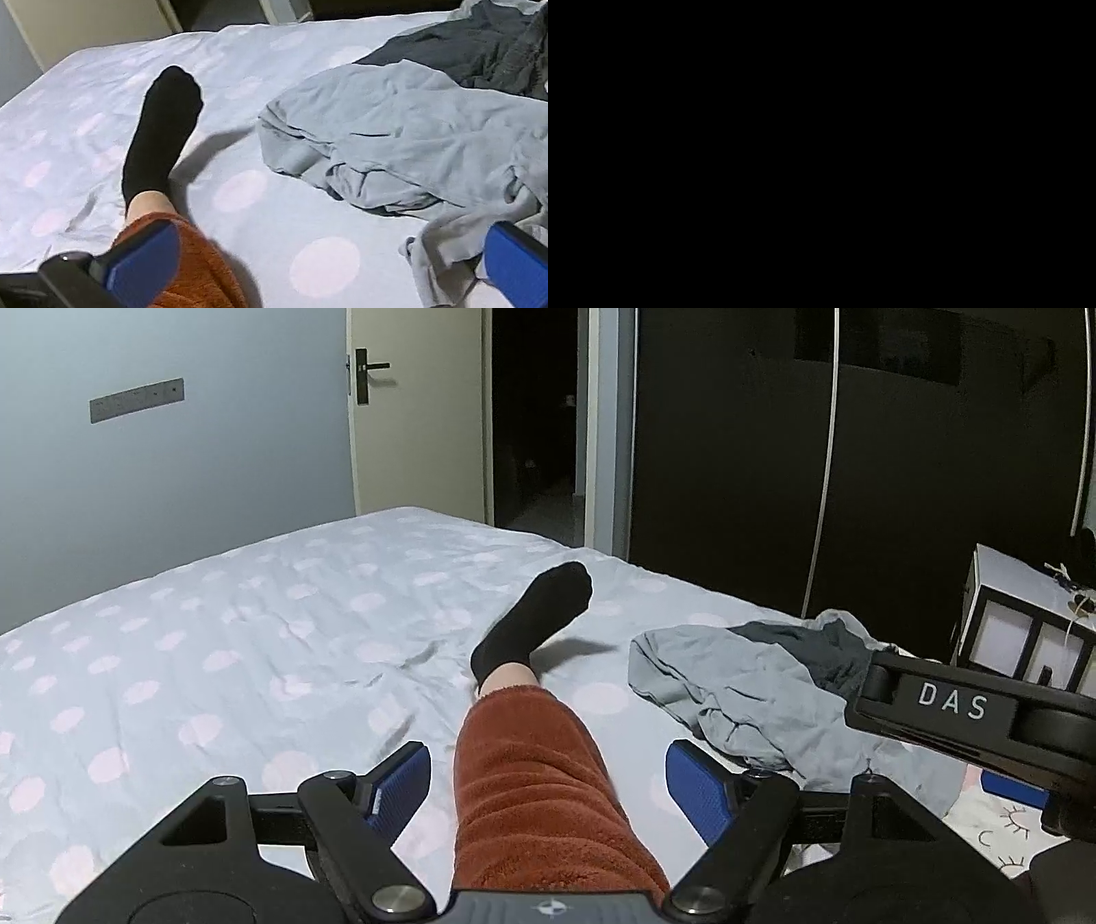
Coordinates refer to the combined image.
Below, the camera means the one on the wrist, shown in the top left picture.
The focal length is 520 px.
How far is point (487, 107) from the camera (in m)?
0.548
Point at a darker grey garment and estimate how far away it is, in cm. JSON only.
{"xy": [488, 47], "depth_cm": 60.9}
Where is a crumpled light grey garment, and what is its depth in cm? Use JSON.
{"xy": [454, 149], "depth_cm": 51.8}
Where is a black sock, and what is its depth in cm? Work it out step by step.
Location: (162, 136)
Opposite edges: (133, 133), (183, 150)
Span in the image = √((183 − 133)² + (150 − 133)²) = 53 px
Physical span ≈ 7.1 cm
Depth = focal length × physical span ÷ span in the image = 520 × 7.1 ÷ 53 = 69.7 cm
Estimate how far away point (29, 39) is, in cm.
196.9
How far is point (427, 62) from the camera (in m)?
0.667
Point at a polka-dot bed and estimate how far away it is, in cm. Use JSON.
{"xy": [275, 191], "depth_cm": 60.2}
